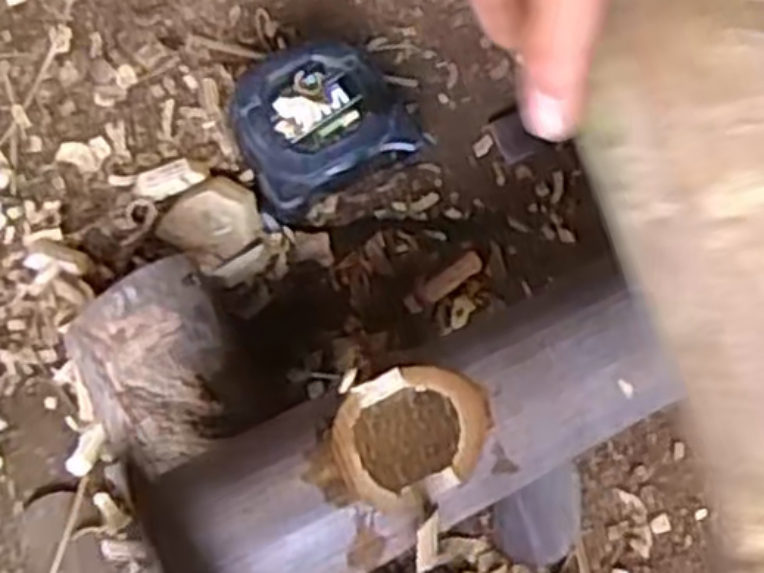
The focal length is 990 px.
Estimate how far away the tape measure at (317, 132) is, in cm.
52.0
